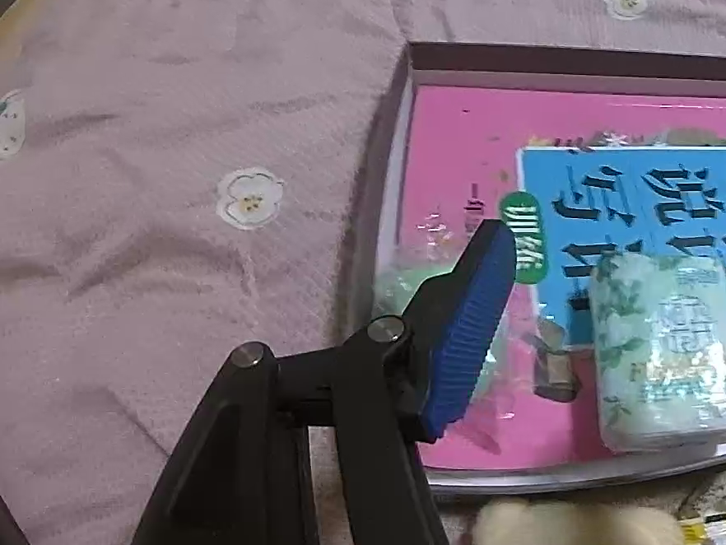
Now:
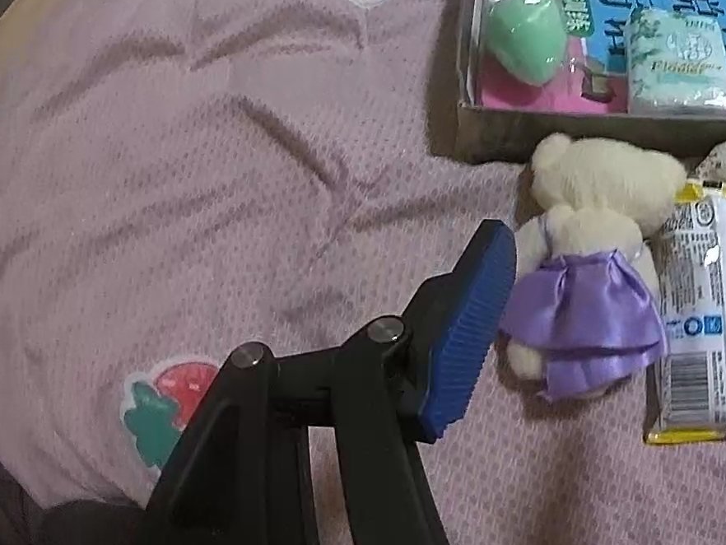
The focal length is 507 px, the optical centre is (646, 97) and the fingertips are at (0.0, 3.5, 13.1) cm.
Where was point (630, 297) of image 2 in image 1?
out of view
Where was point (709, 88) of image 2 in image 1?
[712, 399]
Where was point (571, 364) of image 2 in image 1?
out of view
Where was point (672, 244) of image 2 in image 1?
out of view
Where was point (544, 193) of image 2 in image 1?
out of view
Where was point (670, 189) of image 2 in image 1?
out of view
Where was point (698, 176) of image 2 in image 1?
[699, 514]
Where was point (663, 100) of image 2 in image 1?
[650, 428]
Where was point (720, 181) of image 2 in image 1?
out of view
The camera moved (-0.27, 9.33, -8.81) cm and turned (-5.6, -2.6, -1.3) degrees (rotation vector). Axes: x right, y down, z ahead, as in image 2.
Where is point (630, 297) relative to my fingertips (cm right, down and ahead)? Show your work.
Same point in image 1: out of view, so can't triangulate
Depth by eye ≈ 16.6 cm
Right of the camera ≈ -0.6 cm
Down from the camera ≈ 6.9 cm
Offset = (right, down, depth) - fingertips = (-0.6, 6.9, 16.6) - (0.0, 3.5, 13.1) = (-0.6, 3.4, 3.5) cm
Between the fingers? no
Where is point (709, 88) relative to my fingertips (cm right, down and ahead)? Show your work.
Same point in image 1: (712, 399)
Lens distortion: too large to triangulate
Depth by eye ≈ 24.7 cm
Right of the camera = (x - centre x) * depth / focal length = (709 - 646) * 24.7 / 507 = 3.1 cm
Down from the camera = (y - centre y) * depth / focal length = (88 - 97) * 24.7 / 507 = -0.4 cm
Offset = (right, down, depth) - fingertips = (3.1, -0.4, 24.7) - (0.0, 3.5, 13.1) = (3.1, -3.9, 11.6) cm
Between the fingers? no
